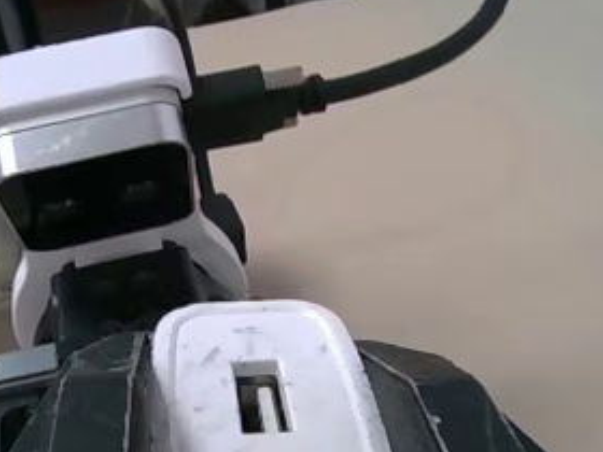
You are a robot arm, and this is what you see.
Question: Report the depth value at the point at (132, 442).
Answer: 6.7 cm

Question: I'd like to know how much farther the point at (46, 87) is than the point at (203, 435) from where the camera is.
Answer: 10.2 cm

Question: Give me the range from the camera to the white charger at (263, 427).
Answer: 8.2 cm

